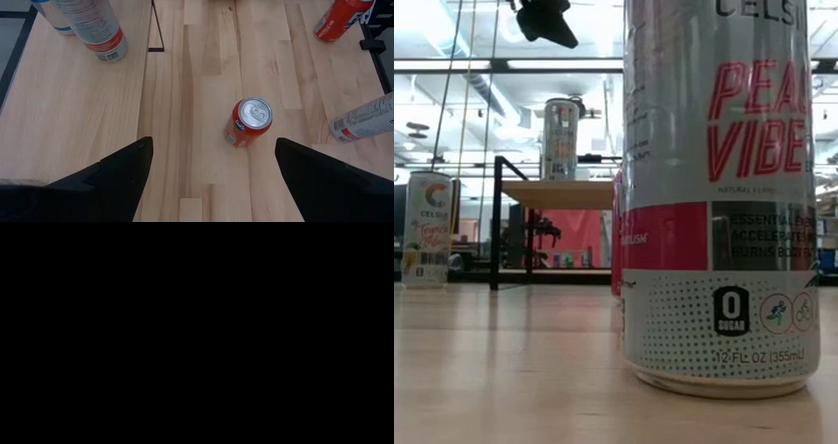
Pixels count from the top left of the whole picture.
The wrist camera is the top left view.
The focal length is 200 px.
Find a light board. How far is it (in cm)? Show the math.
Location: (62, 111)
Edge pixels: (14, 82), (140, 96)
Size in pixels = √((140 - 14)² + (96 - 82)²) = 127 px
True size ≈ 19.5 cm
Distance from the camera = focal length × true size / size in pixels = 200 × 19.5 / 127 = 30.7 cm
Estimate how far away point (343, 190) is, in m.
0.06
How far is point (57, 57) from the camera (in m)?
0.32
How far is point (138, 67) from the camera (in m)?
0.31
